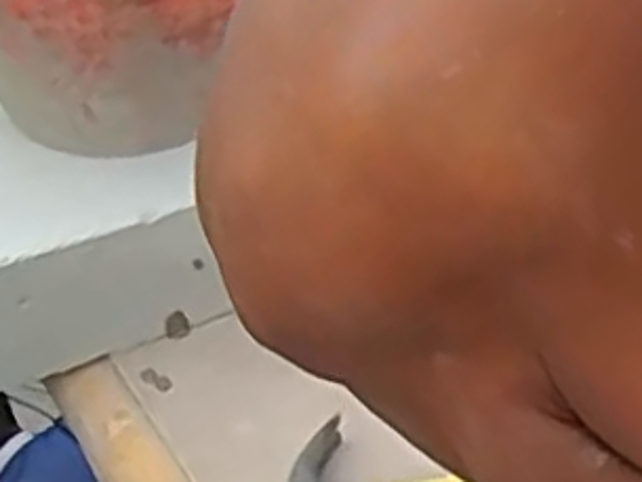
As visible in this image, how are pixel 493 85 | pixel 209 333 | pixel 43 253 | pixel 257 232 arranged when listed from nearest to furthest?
pixel 493 85, pixel 257 232, pixel 43 253, pixel 209 333

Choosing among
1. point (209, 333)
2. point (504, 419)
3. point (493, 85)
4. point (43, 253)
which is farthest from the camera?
point (209, 333)

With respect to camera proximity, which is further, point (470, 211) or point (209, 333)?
point (209, 333)

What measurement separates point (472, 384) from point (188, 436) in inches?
16.96

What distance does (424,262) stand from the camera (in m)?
0.23

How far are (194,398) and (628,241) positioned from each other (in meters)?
0.50

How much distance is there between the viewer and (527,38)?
0.20 m

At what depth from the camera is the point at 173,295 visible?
27.97 inches

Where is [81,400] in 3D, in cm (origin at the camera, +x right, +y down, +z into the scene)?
(-14.1, 9.4, 70.6)

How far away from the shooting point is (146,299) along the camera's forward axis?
70.4 cm

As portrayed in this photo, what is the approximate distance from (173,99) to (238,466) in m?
0.20

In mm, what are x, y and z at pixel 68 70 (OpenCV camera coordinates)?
(-134, -91, 639)

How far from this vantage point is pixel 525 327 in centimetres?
23.7

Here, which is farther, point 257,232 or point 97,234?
point 97,234

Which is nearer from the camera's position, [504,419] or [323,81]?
[323,81]

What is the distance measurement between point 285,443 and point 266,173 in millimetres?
460

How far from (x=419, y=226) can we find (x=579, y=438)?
0.09 m

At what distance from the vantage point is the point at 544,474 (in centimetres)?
27.8

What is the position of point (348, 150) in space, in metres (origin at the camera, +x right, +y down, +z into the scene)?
(0.005, -0.016, 0.211)

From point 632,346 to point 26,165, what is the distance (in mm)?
516

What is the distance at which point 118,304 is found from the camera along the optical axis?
0.70 meters

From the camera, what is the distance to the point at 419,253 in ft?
0.74

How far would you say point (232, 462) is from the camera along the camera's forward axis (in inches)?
26.07
